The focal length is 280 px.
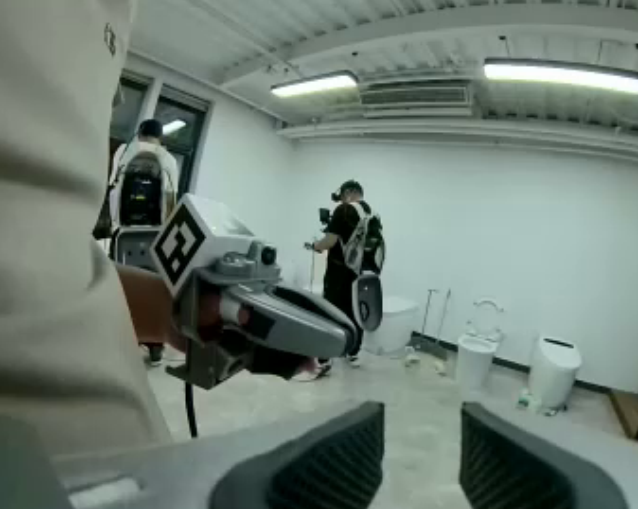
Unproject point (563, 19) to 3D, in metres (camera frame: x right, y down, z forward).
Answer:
(1.322, -1.506, 1.025)

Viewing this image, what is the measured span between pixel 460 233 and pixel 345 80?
2038 millimetres

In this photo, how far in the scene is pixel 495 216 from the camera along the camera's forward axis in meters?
2.696

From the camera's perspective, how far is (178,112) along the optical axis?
3.992 meters

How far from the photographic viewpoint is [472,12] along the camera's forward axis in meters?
1.436

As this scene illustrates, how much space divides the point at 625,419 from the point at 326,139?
5083mm

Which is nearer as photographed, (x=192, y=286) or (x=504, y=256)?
(x=192, y=286)

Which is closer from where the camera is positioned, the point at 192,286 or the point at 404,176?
the point at 192,286

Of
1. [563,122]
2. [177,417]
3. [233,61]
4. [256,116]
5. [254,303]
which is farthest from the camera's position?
[256,116]

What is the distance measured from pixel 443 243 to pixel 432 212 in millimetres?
402

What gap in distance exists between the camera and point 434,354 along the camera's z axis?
2768 millimetres

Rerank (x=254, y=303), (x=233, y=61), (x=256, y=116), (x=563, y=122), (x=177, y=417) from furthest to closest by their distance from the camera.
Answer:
(x=256, y=116), (x=233, y=61), (x=563, y=122), (x=177, y=417), (x=254, y=303)

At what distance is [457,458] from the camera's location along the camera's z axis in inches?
51.80

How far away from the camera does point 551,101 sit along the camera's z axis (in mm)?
2028

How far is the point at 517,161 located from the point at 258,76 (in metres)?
3.146

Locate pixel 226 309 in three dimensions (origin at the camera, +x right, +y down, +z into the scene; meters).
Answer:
(-0.075, 0.043, 0.237)

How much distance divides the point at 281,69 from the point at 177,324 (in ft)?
11.283

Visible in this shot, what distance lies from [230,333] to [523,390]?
2.827 meters

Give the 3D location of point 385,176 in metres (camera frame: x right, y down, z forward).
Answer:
(0.836, -1.040, 3.680)

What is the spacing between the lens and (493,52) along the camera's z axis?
179.6cm

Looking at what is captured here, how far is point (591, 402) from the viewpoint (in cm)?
165.0

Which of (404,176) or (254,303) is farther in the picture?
(404,176)

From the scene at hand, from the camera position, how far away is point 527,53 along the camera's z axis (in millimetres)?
1628
